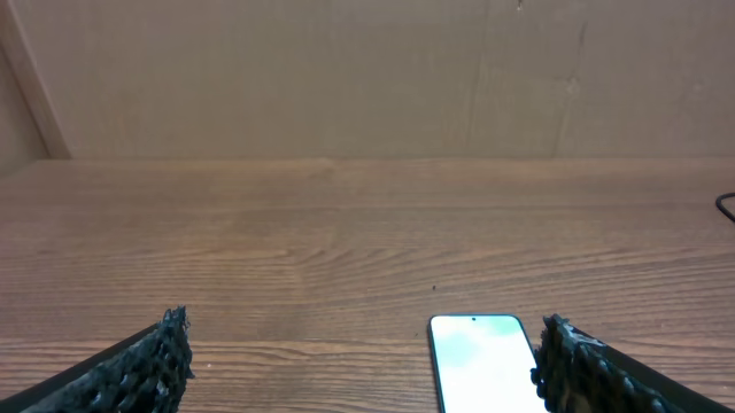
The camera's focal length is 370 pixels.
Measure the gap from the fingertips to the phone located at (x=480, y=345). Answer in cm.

22.3 centimeters.

